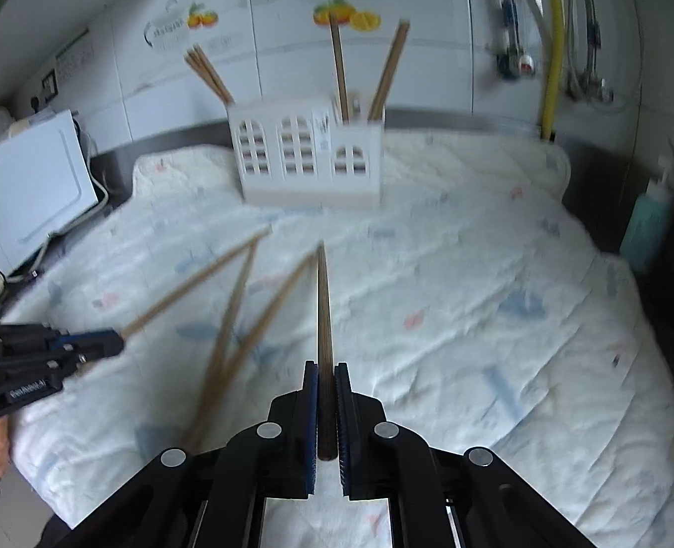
Q: How far off is the surface at (x=533, y=129) from whoever took this picture, in cm? Tell me briefly.
A: Around 35.7 cm.
Q: How far off is the surface at (x=331, y=146) from whoever took this picture, in cm? Tell me briefly.
A: Around 33.2 cm.
Q: How far off is the surface at (x=240, y=469) from whoever took this picture, in cm? Tell me briefly.
A: Around 5.7 cm.
Q: How far off is the surface at (x=121, y=241) from whoever took this picture, in cm? Tell me briefly.
A: Around 36.0 cm.
Q: How far off is the surface at (x=508, y=449) from whoever took this picture, in cm? Tell me briefly.
A: Around 12.9 cm.
Q: How far off is the surface at (x=254, y=467) from whoever took this picture, in cm? Tell me briefly.
A: Around 5.9 cm.
Q: Quick one: depth of the surface at (x=402, y=158), in cm? Tell me briefly.
A: 42.3 cm, roughly.
Q: how far is the surface at (x=254, y=467) from the surface at (x=121, y=241) in real life
In cm, please. Tell me briefly.
A: The distance is about 42.8 cm.
